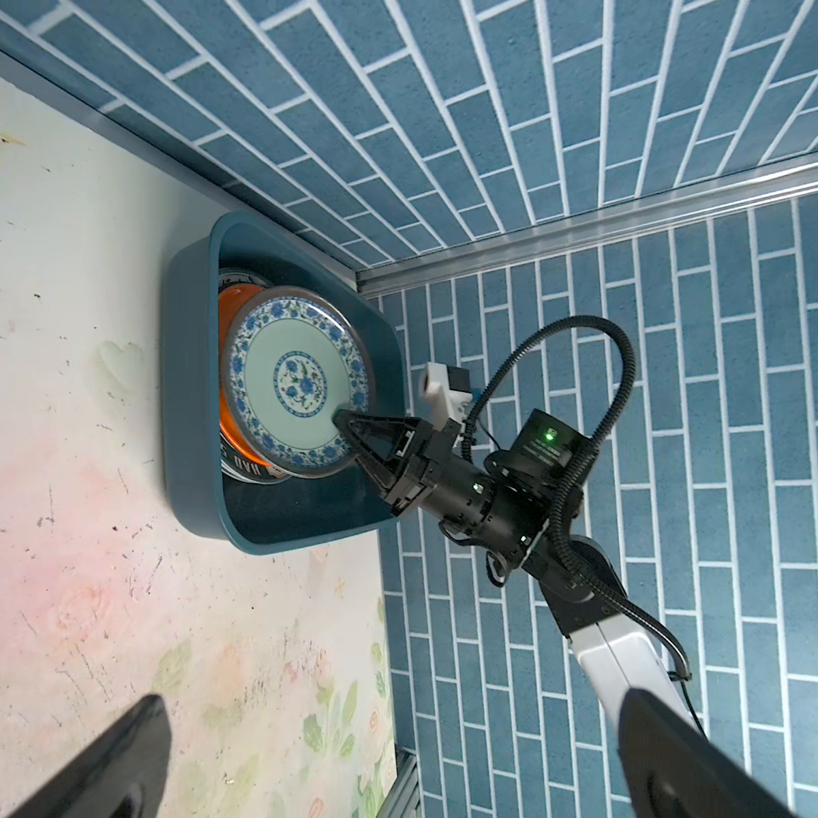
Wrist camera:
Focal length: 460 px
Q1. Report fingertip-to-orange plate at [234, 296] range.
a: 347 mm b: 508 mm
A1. a

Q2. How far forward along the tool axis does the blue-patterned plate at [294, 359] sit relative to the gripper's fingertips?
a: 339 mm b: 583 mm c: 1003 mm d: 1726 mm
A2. a

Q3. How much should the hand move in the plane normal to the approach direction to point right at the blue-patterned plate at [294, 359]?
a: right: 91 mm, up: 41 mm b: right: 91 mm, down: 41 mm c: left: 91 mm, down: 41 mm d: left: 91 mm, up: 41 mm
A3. c

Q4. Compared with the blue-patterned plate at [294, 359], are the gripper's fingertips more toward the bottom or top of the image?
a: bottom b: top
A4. a

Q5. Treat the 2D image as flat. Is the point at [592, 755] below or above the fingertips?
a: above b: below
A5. b

